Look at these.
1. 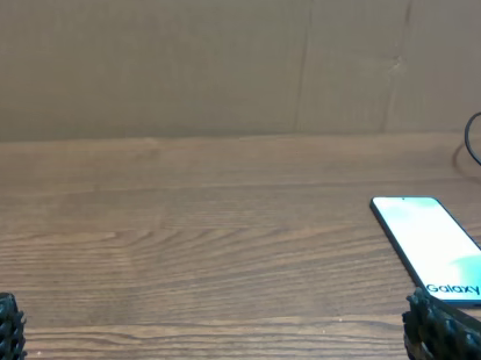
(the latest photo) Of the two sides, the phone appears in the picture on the right.
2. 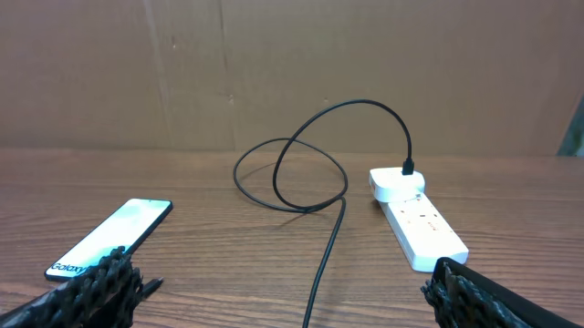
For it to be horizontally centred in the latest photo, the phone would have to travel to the right.
